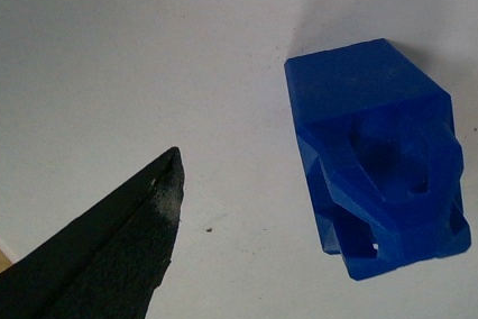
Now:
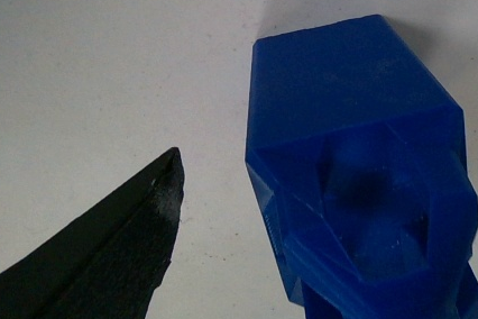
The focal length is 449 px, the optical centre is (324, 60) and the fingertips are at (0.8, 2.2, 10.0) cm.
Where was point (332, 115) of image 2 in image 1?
[357, 102]
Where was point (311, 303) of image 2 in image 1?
[345, 232]
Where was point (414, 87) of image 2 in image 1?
[416, 82]
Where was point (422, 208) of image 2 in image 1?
[423, 163]
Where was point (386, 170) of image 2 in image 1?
[396, 141]
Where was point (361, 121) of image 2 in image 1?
[379, 104]
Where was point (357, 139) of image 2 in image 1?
[376, 117]
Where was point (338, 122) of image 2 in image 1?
[362, 106]
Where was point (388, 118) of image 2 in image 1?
[398, 101]
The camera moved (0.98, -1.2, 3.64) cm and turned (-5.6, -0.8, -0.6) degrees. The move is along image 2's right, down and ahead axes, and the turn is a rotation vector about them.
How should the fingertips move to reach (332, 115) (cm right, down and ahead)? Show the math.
Same point in image 1: (357, 102)
Lens distortion: small
With the camera's turn undone = (357, 102) rotated by (5.6, 0.8, 0.6) degrees = (363, 58)
Parallax in y = 58 − 115 = -57 px
Pixels from centre = 58 − 60 = -2 px
Depth = (focal length × move down − pixels from centre × move ahead) ÷ parallax = (449 × (-1.2) − (-2) × 3.64) ÷ (-57) = (-538.8 − (-7.28)) ÷ (-57) = -531.52 ÷ (-57) = 9.3 cm
Right of the camera = (x − centre x) × depth ÷ focal length = (332 − 324) × 9.3 ÷ 449 = 0.2 cm
Down from the camera = (y − centre y) × depth ÷ focal length = (115 − 60) × 9.3 ÷ 449 = 1.1 cm
Offset = (right, down, depth) − fingertips = (0.2, 1.1, 9.3) − (0.8, 2.2, 10.0) = (-0.6, -1.1, -0.7) cm
Between the fingers? maybe
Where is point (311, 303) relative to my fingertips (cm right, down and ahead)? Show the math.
Same point in image 1: (345, 232)
Lens distortion: small
With the camera's turn undone = (345, 232) rotated by (5.6, 0.8, 0.6) degrees = (349, 184)
Parallax in y = 184 − 303 = -119 px
Pixels from centre = 184 − 60 = 124 px
Depth = (focal length × move down − pixels from centre × move ahead) ÷ parallax = (449 × (-1.2) − 124 × 3.64) ÷ (-119) = (-538.8 − 451.36) ÷ (-119) = -990.16 ÷ (-119) = 8.3 cm
Right of the camera = (x − centre x) × depth ÷ focal length = (311 − 324) × 8.3 ÷ 449 = -0.2 cm
Down from the camera = (y − centre y) × depth ÷ focal length = (303 − 60) × 8.3 ÷ 449 = 4.5 cm
Offset = (right, down, depth) − fingertips = (-0.2, 4.5, 8.3) − (0.8, 2.2, 10.0) = (-1.0, 2.3, -1.7) cm
Between the fingers? maybe
